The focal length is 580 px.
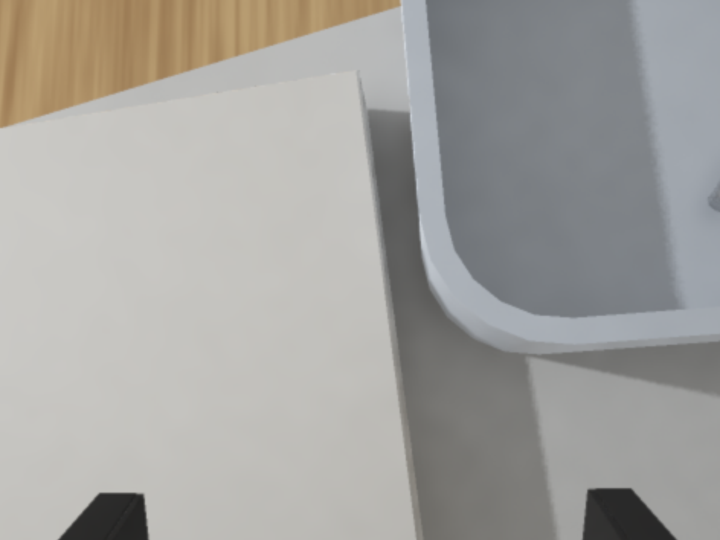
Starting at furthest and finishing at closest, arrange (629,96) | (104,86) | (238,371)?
(104,86) > (629,96) > (238,371)

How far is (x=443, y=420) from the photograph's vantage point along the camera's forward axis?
0.180 metres

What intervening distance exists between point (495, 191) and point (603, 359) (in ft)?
0.209

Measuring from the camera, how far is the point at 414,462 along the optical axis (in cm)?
17.8

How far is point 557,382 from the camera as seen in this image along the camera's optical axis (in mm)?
178

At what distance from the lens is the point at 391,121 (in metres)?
0.202

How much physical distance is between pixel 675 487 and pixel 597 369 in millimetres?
41

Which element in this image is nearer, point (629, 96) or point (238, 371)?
point (238, 371)

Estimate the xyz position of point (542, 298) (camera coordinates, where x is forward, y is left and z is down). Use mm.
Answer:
(181, -58, 9)

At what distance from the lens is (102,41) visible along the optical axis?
22.4 cm

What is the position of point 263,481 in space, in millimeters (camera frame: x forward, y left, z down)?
(157, 27, 58)

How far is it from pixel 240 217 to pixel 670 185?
0.136 metres

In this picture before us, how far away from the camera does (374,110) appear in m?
0.204

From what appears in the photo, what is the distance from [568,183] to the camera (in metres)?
0.187

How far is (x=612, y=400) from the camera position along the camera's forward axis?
0.575 feet

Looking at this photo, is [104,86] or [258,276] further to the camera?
[104,86]

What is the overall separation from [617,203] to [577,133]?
1.06 inches
